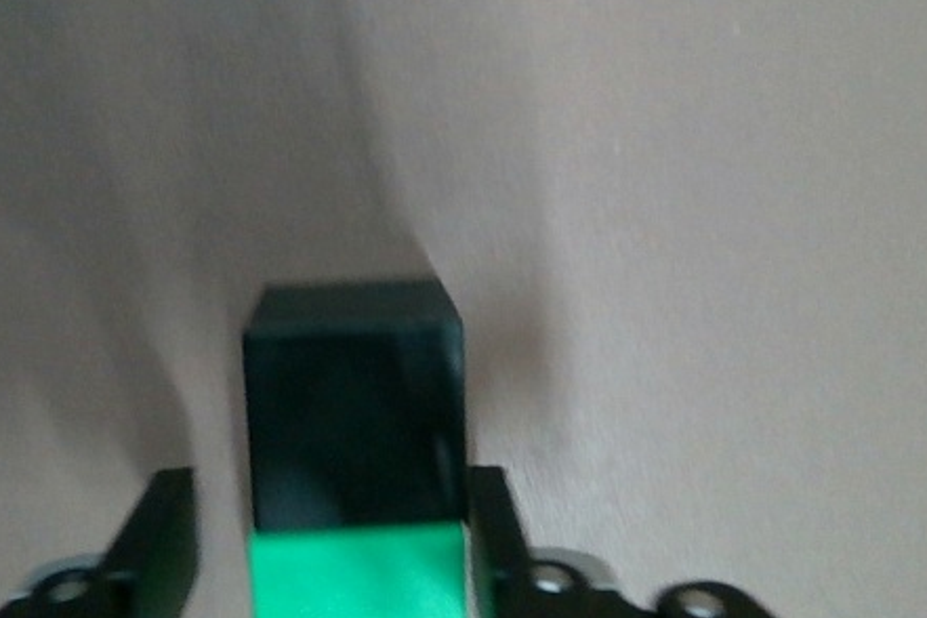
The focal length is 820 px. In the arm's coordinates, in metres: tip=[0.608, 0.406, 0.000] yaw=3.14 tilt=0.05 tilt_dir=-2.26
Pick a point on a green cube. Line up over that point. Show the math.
Green cube: pixel (356, 616)
Where the gripper would land: (330, 505)
Offset right in the picture ≈ 0.005 m
Offset up in the picture ≈ -0.001 m
Picture right, in the arm's axes = (cos(yaw), sin(yaw)) = (cos(3.14), sin(3.14)) = (-1.000, 0.002)
Picture up, in the arm's axes = (-sin(yaw), cos(yaw)) = (-0.002, -1.000)
Move = offset right × picture right + offset up × picture up = 0.005 × (-1.000, 0.002) + (-0.001) × (-0.002, -1.000) = (-0.005, 0.001) m
Target = tip + move = (0.608, 0.406) + (-0.005, 0.001) = (0.603, 0.407) m
Length of the move = √((-0.005)² + 0.001²) = 0.005 m
Lined up already (within 0.02 m)? 0.005 < 0.02, so yes
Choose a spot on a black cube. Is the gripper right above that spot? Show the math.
Black cube: pixel (352, 406)
Where the gripper would land: (330, 505)
Offset right in the picture ≈ 0.005 m
Offset up in the picture ≈ 0.032 m
Picture right, in the arm's axes = (cos(yaw), sin(yaw)) = (cos(3.14), sin(3.14)) = (-1.000, 0.002)
Picture up, in the arm's axes = (-sin(yaw), cos(yaw)) = (-0.002, -1.000)
Move = offset right × picture right + offset up × picture up = 0.005 × (-1.000, 0.002) + 0.032 × (-0.002, -1.000) = (-0.005, -0.032) m
Target = tip + move = (0.608, 0.406) + (-0.005, -0.032) = (0.603, 0.374) m
Length of the move = √((-0.005)² + (-0.032)²) = 0.032 m
Lined up (within 0.02 m)? 0.032 ≥ 0.02, so no
